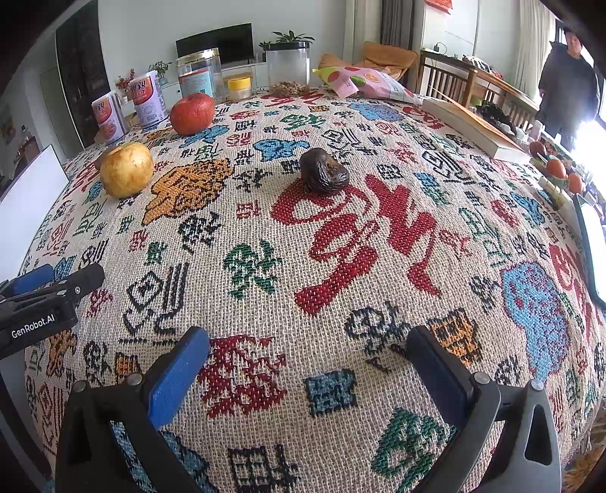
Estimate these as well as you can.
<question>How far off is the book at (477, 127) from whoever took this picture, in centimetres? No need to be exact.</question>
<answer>Roughly 25 centimetres.</answer>
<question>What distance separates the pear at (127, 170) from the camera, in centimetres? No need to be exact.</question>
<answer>16 centimetres from the camera.</answer>
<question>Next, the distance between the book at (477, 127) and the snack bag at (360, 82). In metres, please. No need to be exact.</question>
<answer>~0.22 metres</answer>
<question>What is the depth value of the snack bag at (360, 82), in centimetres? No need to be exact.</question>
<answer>Estimated at 32 centimetres.</answer>
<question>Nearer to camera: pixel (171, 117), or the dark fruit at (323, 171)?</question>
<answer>It's the dark fruit at (323, 171).</answer>
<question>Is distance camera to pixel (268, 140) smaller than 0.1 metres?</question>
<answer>No</answer>
